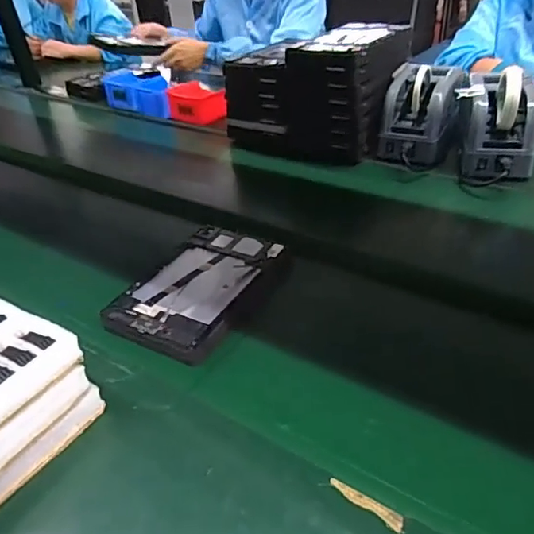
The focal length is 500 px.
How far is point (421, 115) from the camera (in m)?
0.877
